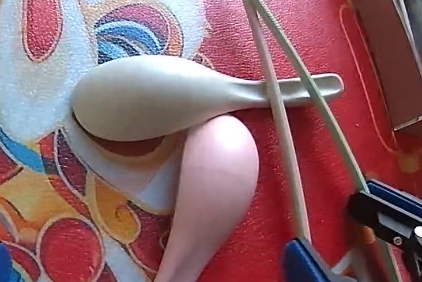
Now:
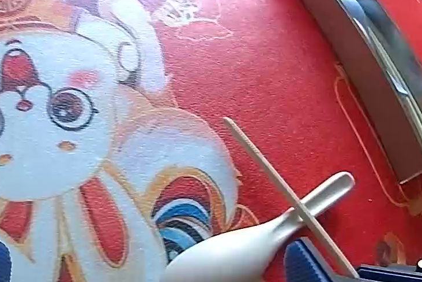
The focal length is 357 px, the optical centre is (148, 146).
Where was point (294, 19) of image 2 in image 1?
out of view
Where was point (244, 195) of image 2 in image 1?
[209, 47]
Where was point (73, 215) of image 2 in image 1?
[11, 1]
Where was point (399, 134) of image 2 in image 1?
[401, 73]
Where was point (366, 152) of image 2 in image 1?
[362, 81]
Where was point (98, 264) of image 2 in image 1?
[16, 52]
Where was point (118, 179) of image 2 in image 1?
out of view
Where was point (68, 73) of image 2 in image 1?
out of view
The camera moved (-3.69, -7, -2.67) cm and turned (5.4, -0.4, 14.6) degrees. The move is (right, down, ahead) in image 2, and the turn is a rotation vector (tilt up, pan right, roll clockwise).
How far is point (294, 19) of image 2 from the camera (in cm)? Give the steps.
Match in image 1: out of view, so can't triangulate
Estimated depth ~ 30.9 cm
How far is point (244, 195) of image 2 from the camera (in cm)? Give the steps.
Match in image 1: (209, 47)
Lens distortion: small
Corrected for the turn = (209, 47) rotated by (-5.4, 0.4, -14.6) degrees = (188, 70)
Parallax in y = 70 - 195 = -125 px
Pixels from centre = 70 - 146 = -76 px
Depth = (focal length * move down - pixels from centre * move ahead) / parallax = (357 * (-7) - (-76) * (-2.67)) / (-125) = (-2499 - 202.92) / (-125) = -2701.92 / (-125) = 21.6 cm
